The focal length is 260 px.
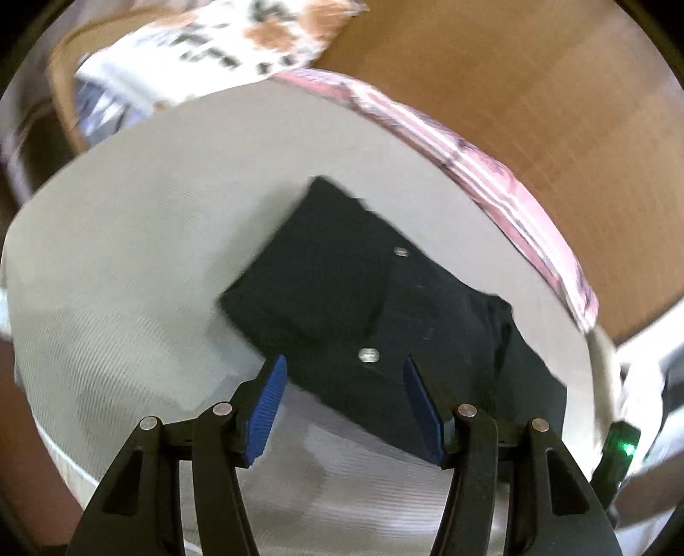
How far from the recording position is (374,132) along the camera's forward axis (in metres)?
0.436

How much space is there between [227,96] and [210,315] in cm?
38.1

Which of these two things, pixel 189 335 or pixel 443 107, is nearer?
pixel 189 335

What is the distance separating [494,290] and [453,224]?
128 millimetres

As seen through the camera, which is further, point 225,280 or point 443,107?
point 443,107

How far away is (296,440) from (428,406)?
0.123 metres

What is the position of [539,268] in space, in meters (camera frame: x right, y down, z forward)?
(0.479, -0.050, 0.513)

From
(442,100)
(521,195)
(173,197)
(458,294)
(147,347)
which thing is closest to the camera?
(147,347)

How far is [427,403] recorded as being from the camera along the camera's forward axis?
79 mm

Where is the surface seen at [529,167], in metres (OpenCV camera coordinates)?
(0.496, -0.323, 0.520)

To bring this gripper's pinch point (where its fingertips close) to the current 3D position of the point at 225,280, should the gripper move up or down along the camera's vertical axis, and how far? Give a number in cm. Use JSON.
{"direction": "up", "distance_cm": 4.1}

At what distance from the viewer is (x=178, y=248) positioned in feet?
0.616

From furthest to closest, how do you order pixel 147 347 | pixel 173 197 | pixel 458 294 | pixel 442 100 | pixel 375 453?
pixel 442 100 > pixel 458 294 > pixel 173 197 > pixel 375 453 > pixel 147 347

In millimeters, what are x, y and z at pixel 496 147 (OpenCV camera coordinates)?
(401, -371, 532)

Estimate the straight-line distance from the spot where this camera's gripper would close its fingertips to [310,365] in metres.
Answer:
0.040

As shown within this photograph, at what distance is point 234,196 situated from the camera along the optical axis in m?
0.238

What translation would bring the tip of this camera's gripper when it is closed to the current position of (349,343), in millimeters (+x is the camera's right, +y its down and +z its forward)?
(4, 3, 46)

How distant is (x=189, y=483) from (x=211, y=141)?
0.347m

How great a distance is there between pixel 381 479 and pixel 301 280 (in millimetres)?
168

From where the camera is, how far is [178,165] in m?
0.222

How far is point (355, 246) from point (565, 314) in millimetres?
708

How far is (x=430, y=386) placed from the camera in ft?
0.280

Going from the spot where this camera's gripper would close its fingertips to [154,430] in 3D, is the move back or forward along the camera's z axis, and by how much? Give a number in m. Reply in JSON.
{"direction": "back", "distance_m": 0.074}

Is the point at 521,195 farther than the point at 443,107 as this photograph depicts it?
No

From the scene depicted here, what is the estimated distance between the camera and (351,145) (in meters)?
0.378

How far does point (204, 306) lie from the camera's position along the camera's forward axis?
179 mm

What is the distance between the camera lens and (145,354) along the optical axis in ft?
0.462
